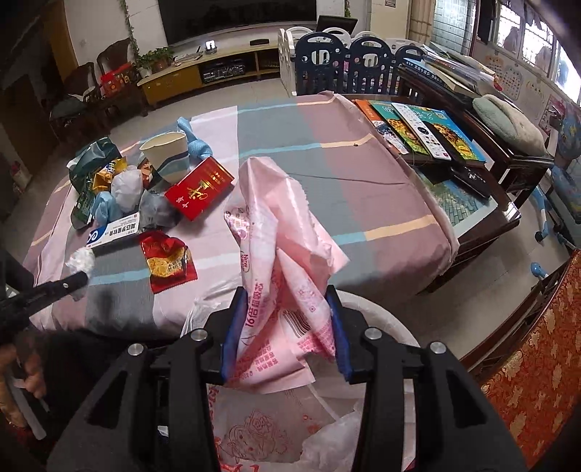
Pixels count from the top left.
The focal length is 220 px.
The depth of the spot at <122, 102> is 185.9 centimeters.
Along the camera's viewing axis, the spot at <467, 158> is 34.5 centimeters out.
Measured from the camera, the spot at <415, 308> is 66.0 centimeters away.
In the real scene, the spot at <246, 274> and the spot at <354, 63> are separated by 172.8 centimeters, point to point.
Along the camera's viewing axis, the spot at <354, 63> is 119.4 centimeters out.
